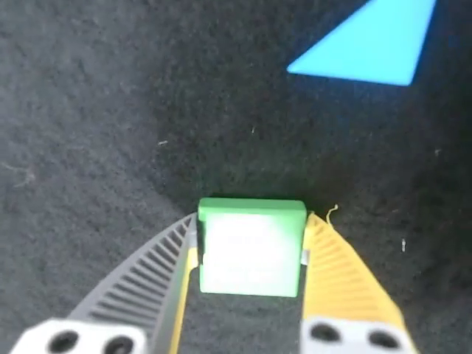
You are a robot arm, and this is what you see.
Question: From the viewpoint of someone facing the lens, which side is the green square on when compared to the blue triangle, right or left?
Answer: right

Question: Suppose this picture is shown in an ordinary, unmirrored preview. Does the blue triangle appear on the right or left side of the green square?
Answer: right

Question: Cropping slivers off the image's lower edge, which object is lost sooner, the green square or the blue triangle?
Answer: the green square

